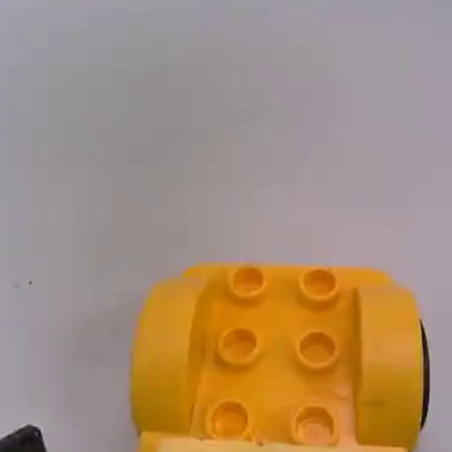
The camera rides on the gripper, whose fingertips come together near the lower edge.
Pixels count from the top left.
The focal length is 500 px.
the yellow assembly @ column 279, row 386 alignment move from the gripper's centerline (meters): left: 0.001, up: 0.009
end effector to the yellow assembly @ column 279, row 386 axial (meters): 0.008
